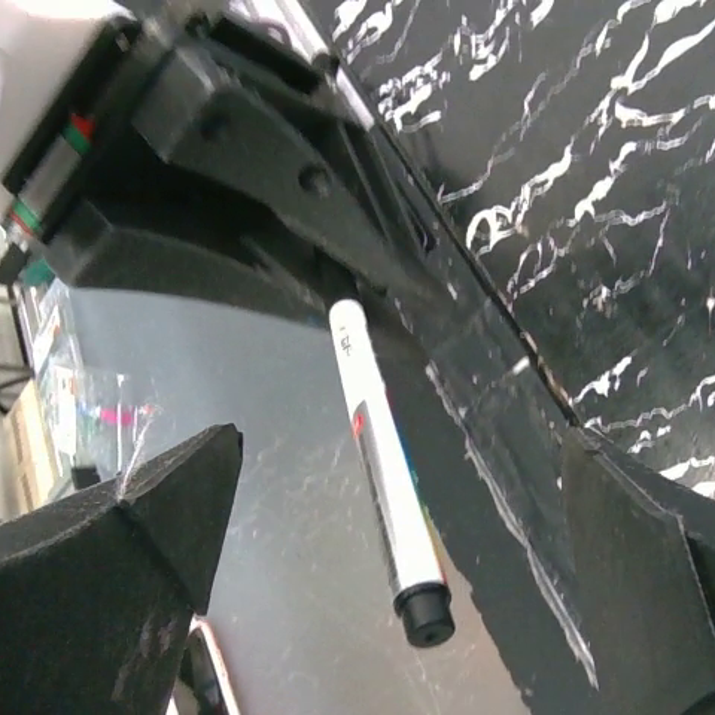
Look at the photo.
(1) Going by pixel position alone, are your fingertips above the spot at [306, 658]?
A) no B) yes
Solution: B
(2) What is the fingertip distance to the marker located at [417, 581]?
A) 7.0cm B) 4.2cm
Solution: B
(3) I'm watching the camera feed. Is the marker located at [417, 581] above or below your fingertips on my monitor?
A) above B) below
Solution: B
